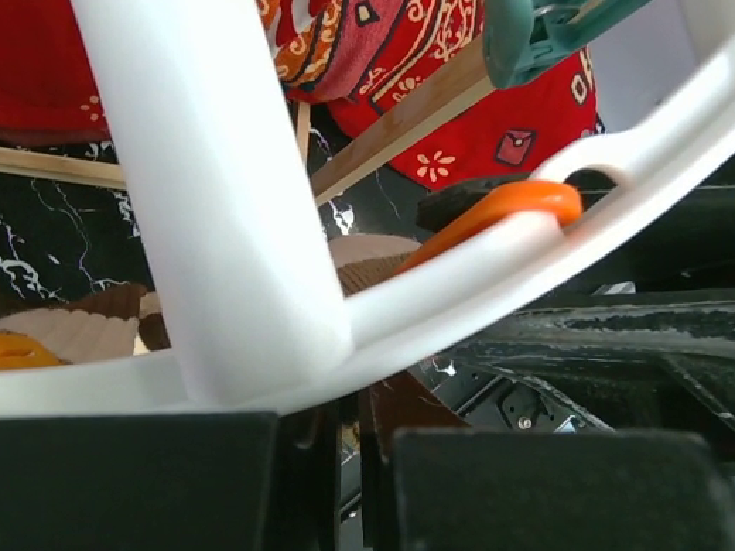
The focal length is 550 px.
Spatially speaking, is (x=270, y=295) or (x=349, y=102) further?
(x=349, y=102)

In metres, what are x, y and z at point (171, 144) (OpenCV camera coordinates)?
(-0.023, -0.016, 0.065)

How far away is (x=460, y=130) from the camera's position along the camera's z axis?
1.842ft

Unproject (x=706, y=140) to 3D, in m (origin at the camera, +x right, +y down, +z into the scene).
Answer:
(0.045, -0.018, 0.072)

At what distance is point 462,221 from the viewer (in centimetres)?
8.3

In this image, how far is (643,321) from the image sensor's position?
83 mm

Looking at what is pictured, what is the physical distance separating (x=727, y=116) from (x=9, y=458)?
8.6cm

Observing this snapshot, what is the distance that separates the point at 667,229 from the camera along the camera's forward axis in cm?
9.1

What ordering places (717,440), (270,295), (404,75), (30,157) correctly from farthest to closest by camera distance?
(404,75), (30,157), (717,440), (270,295)

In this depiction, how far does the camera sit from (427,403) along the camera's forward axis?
0.289 feet

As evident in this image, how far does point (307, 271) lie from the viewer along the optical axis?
0.07 meters

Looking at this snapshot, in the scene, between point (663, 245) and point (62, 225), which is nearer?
point (663, 245)

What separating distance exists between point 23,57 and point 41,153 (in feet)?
0.24

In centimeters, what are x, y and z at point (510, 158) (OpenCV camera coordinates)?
(15.7, -12.8, 60.0)

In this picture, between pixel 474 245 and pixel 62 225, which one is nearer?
pixel 474 245

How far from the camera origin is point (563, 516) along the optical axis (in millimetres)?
32

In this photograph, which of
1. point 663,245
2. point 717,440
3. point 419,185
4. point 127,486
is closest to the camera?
point 127,486

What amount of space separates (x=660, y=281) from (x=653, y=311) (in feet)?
0.13

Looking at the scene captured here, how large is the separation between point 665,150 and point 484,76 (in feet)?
0.59

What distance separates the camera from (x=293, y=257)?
0.07m

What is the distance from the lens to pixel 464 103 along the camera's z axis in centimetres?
26.5

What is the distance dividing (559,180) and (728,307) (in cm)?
3.4

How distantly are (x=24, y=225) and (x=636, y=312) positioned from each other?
0.48 m
